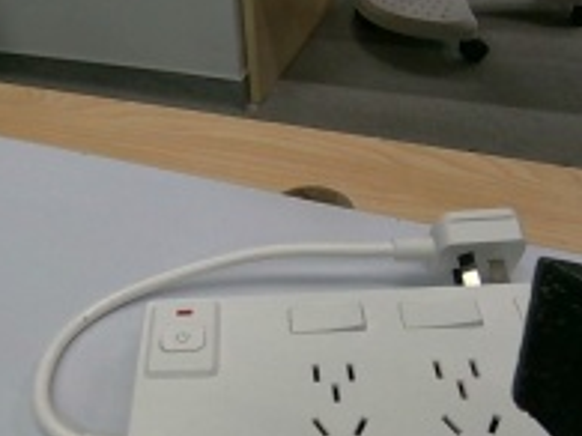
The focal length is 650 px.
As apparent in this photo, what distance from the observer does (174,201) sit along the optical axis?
372mm

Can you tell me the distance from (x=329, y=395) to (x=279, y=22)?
5.097ft

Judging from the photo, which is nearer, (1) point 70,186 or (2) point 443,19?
(1) point 70,186

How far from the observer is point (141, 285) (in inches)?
12.12

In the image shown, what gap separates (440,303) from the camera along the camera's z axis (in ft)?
0.901

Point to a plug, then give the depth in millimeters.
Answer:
(476, 243), 294 millimeters

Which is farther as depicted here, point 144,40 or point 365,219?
point 144,40

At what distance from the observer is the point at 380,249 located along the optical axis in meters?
0.308

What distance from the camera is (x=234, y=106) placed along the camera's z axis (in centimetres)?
166.8

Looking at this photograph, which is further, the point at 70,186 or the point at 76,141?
the point at 76,141

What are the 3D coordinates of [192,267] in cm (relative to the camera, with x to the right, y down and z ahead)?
(-4.8, 2.4, 31.0)

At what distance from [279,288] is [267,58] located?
56.04 inches

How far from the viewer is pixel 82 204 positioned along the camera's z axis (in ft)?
1.224

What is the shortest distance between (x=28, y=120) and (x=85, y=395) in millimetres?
295

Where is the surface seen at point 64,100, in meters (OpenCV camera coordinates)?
(-0.187, -0.098, 0.514)

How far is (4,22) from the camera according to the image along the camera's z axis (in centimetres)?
174.2

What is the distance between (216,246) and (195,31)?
1349mm

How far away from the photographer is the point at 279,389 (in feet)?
0.798
